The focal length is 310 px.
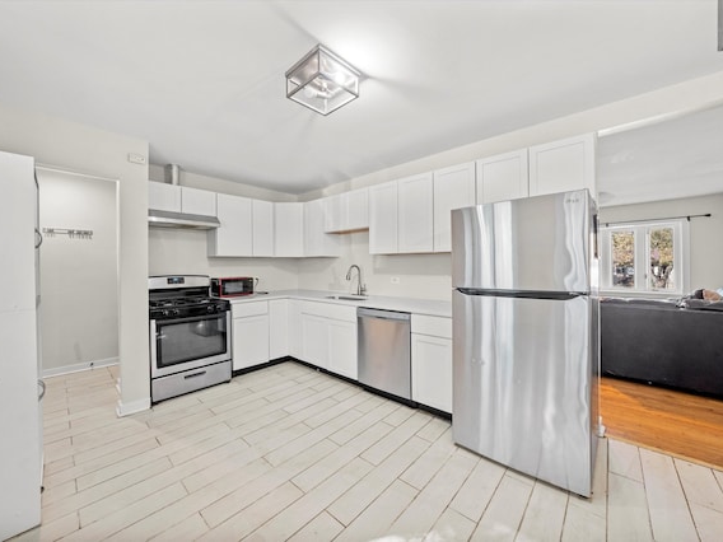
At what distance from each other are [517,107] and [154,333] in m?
3.70

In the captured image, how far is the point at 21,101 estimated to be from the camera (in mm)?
2106

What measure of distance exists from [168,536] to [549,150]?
3414 millimetres

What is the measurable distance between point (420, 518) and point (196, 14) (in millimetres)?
2766

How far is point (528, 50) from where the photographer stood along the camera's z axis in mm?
1777

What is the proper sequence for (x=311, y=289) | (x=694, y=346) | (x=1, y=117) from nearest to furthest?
(x=1, y=117), (x=694, y=346), (x=311, y=289)

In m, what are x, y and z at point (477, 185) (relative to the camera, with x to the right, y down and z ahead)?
(1.03, -0.76, 2.77)

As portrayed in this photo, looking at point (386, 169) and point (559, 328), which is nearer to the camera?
point (559, 328)

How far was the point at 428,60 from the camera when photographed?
1.83 meters

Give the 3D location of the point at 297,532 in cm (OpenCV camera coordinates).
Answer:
(-33, 131, 152)

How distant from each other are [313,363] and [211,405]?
1.22m

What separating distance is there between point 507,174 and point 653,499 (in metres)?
2.29

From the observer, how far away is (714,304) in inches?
123

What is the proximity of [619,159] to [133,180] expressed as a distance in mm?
4999

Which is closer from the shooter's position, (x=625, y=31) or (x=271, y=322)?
(x=625, y=31)

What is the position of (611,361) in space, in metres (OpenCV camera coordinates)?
(2.82, 1.03, 3.60)

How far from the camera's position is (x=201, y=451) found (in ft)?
7.04

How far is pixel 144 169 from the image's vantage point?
110 inches

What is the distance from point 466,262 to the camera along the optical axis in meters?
2.19

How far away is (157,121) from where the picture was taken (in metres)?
2.46

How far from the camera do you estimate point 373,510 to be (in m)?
1.67

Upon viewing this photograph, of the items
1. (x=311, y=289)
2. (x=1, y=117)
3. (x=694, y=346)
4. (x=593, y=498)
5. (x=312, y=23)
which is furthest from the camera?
(x=311, y=289)

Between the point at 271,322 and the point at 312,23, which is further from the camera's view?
the point at 271,322
